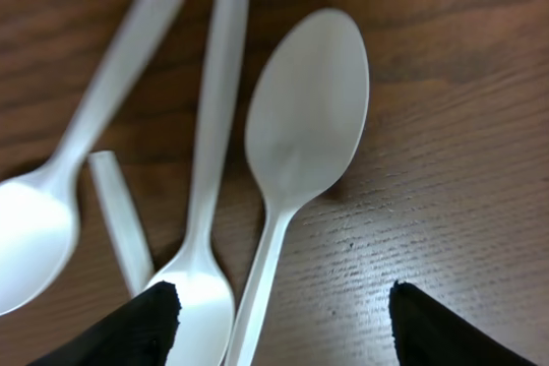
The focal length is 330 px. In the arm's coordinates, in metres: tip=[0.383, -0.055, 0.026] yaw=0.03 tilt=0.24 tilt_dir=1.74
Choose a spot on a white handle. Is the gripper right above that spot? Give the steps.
White handle: at (116, 202)
Spot straight below the gripper: (279, 251)
Error right in the picture ≈ -0.063 m
Error up in the picture ≈ 0.018 m
Picture right, in the arm's axes = (cos(yaw), sin(yaw)) = (cos(0.03), sin(0.03)) = (1.000, 0.030)
Picture up, in the arm's axes = (-sin(yaw), cos(yaw)) = (-0.030, 1.000)
Move = error right × picture right + error up × picture up = -0.063 × (1.000, 0.030) + 0.018 × (-0.030, 1.000) = (-0.064, 0.016) m
Target = tip + move = (0.383, -0.055) + (-0.064, 0.016) = (0.319, -0.039) m
Length of the move = √((-0.064)² + 0.016²) = 0.066 m
Lined up (within 0.02 m)? 0.066 ≥ 0.02, so no
